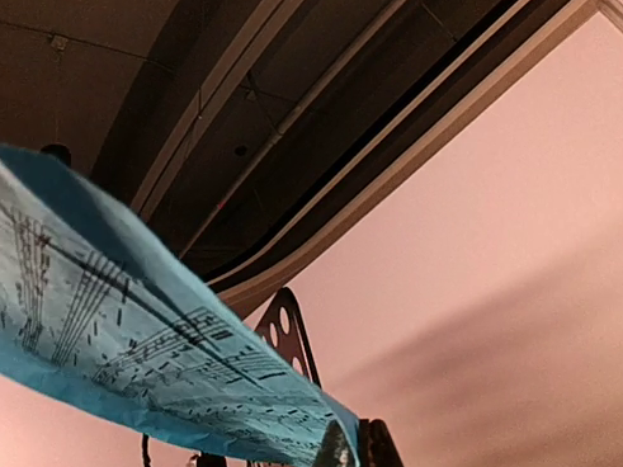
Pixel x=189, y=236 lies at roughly 331.9 centimeters from the camera.
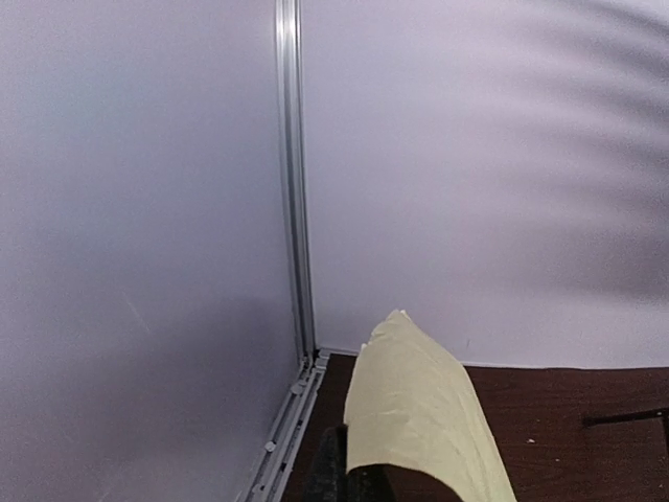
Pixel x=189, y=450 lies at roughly 31.1 centimeters from the camera.
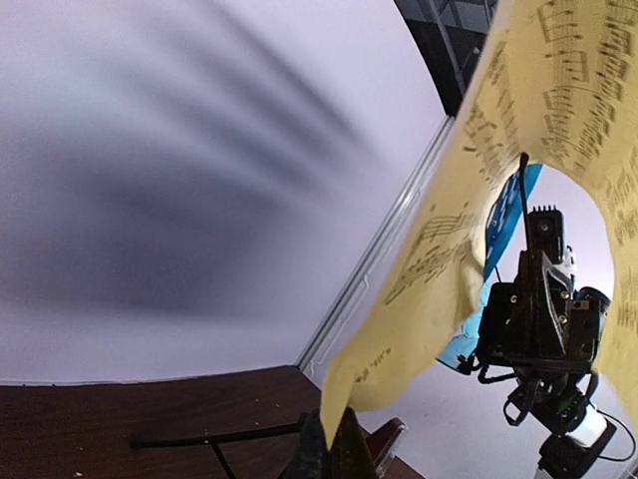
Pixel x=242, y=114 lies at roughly 48.8 centimeters from the camera.
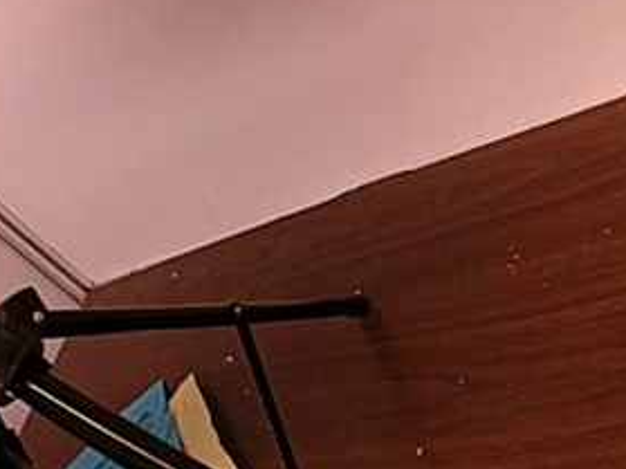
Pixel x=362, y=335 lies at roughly 57.2 centimeters from the camera.
